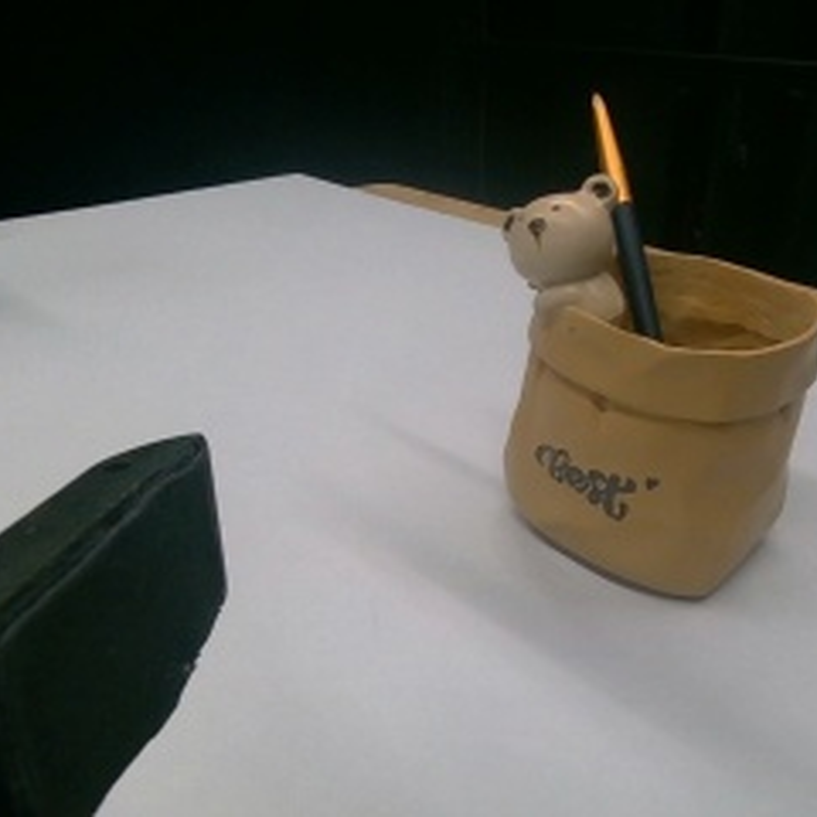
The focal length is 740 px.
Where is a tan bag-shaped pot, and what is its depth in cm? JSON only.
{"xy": [651, 434], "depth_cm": 18.3}
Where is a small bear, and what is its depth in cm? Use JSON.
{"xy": [556, 229], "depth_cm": 18.3}
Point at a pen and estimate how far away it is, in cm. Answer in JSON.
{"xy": [621, 239], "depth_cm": 19.7}
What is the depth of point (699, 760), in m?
0.162
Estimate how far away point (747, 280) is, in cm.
21.8
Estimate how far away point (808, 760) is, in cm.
16.3
